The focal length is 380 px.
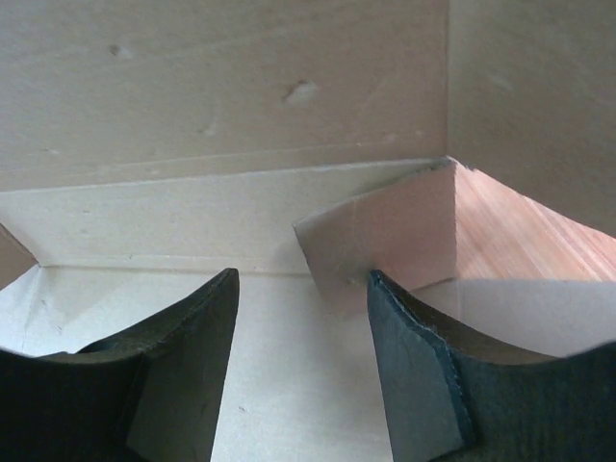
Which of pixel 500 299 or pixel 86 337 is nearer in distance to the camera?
pixel 500 299

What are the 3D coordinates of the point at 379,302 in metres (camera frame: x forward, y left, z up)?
(0.126, -0.025, -0.025)

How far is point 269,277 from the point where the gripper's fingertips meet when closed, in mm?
44

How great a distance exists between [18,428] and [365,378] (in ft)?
0.465

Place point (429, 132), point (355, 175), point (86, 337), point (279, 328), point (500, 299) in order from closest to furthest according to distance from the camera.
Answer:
1. point (429, 132)
2. point (355, 175)
3. point (500, 299)
4. point (279, 328)
5. point (86, 337)

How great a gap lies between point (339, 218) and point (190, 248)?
93 mm

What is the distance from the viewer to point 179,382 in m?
0.082

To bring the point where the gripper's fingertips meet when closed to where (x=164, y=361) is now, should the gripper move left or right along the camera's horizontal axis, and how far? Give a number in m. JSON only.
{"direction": "left", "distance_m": 0.022}

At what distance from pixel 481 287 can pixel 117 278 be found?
0.203m

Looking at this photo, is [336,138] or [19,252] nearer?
[336,138]

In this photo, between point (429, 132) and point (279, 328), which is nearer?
point (429, 132)

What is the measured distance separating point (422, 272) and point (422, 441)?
3.14 inches

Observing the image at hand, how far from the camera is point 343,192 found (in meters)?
0.134

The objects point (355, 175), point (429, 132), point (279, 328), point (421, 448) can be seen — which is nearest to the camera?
point (421, 448)

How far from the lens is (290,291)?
185 millimetres

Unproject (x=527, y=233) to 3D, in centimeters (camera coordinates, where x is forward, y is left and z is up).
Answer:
(15.3, -9.2, -0.2)

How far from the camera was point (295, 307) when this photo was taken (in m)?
0.182

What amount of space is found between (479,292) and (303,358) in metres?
0.084

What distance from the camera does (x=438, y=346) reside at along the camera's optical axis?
0.075 meters

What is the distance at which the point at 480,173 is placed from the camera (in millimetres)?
165

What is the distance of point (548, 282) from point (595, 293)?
16mm

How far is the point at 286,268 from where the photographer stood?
185 millimetres

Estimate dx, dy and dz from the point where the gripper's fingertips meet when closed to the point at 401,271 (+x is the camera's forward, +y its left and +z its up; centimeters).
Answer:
(0.2, -4.5, 0.2)

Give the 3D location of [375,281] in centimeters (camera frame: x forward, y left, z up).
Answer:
(13.5, -2.5, -1.9)

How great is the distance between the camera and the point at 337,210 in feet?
0.431

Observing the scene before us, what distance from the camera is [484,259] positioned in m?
0.157

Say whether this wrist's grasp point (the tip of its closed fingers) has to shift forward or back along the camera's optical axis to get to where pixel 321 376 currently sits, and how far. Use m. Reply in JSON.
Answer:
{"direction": "forward", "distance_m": 0.021}
